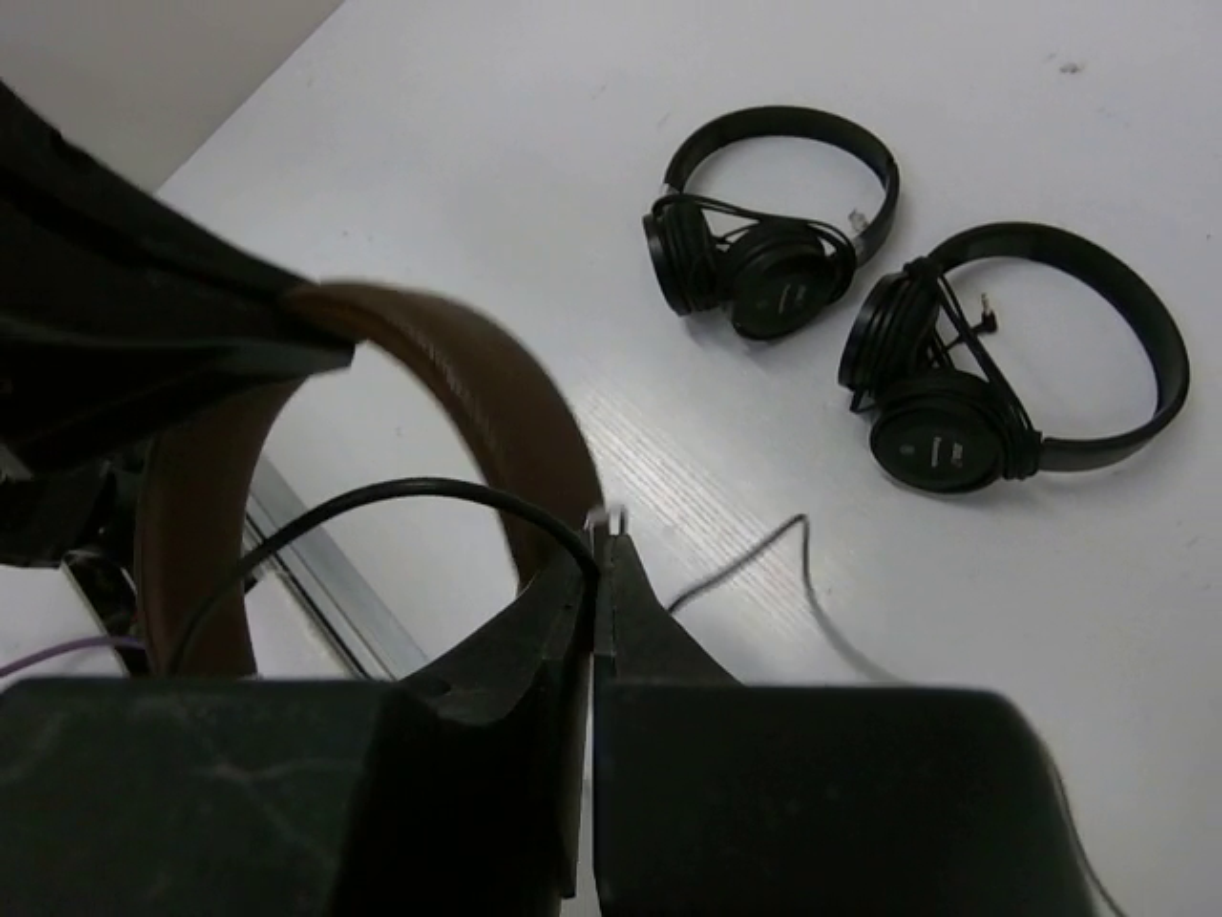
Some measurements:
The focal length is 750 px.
- Which fits the blank to make this true, farther from or closer to: 'the black headset at (x=951, y=430) is ___ the camera than the brown headband at (x=506, y=409)'?
= farther from
- Leaving out the nearer of the headphones at (x=778, y=268) and the brown headband at (x=506, y=409) to the camera, is the headphones at (x=778, y=268) the one left?
= yes
- The arm must reach the brown headband at (x=506, y=409), starting from the black headset at (x=951, y=430); which direction across the image is that, left or right?
= left
- If the brown headband at (x=506, y=409) and the black headset at (x=951, y=430) swapped places, would the brown headband at (x=506, y=409) end up farther right in the picture?
= yes
